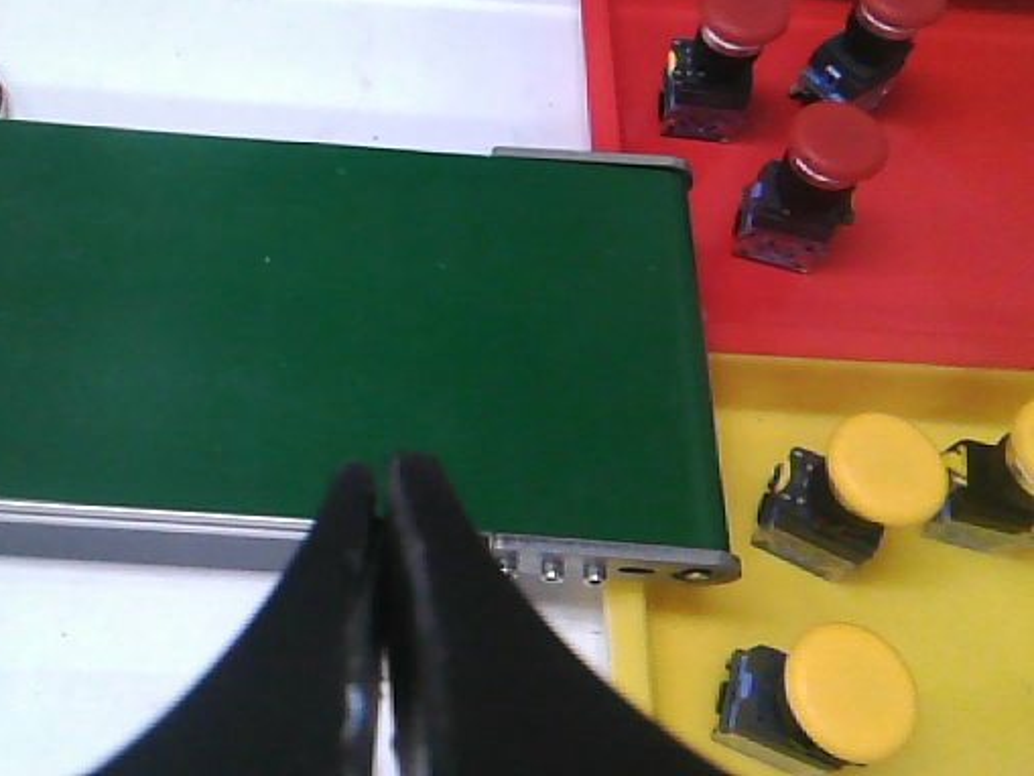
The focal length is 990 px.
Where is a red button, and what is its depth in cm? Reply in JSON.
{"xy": [837, 141], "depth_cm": 38.9}
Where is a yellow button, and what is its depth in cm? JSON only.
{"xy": [852, 693], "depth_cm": 28.5}
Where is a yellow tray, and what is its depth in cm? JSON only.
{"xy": [955, 608], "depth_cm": 37.2}
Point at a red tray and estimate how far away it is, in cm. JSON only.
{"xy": [927, 283], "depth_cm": 44.5}
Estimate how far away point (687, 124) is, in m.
0.473
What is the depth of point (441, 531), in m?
0.094
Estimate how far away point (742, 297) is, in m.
0.438
